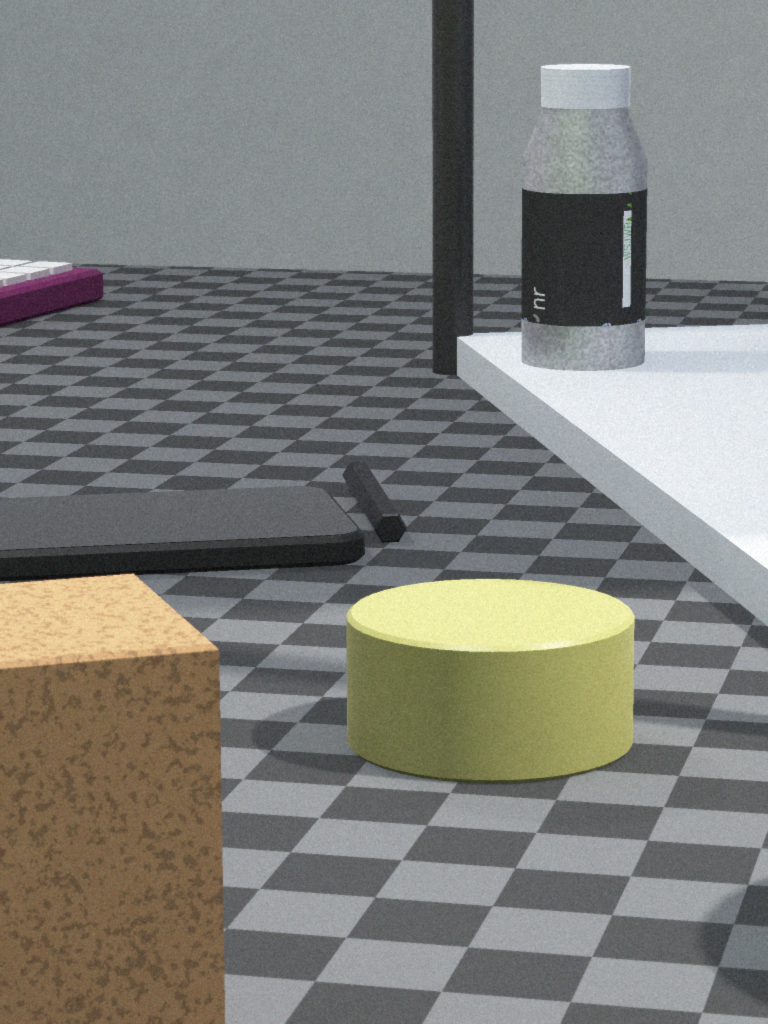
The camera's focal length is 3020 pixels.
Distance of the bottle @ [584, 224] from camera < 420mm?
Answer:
No.
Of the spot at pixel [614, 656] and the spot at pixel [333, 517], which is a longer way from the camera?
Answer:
The spot at pixel [333, 517].
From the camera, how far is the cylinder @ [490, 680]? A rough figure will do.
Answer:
597mm.
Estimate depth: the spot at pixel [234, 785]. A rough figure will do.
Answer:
602mm.
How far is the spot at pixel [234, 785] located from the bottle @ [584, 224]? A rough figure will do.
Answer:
440mm.
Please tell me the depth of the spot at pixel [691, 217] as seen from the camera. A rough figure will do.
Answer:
3098mm.
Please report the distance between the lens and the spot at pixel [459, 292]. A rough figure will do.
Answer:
1087mm.
